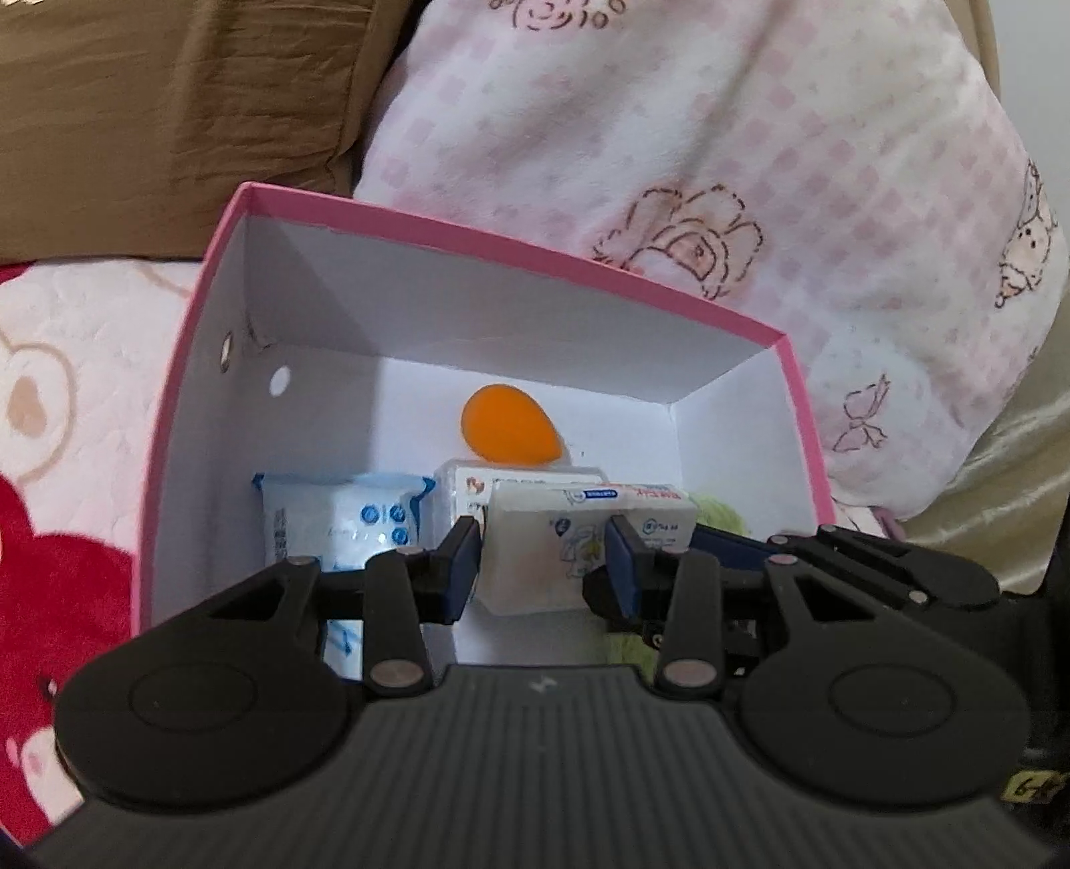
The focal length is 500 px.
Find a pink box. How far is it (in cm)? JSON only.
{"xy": [373, 318], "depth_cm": 22.7}
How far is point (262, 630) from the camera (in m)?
0.063
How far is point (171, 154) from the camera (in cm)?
16.4
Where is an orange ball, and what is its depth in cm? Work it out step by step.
Location: (507, 426)
Opposite edges: (461, 420), (555, 428)
Span in pixels = sqrt((555 - 461)^2 + (428 - 420)^2) = 94 px
Physical span: about 4.7 cm
Depth = focal length * physical span / span in pixels = 500 * 4.7 / 94 = 25.0 cm
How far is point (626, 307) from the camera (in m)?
0.234
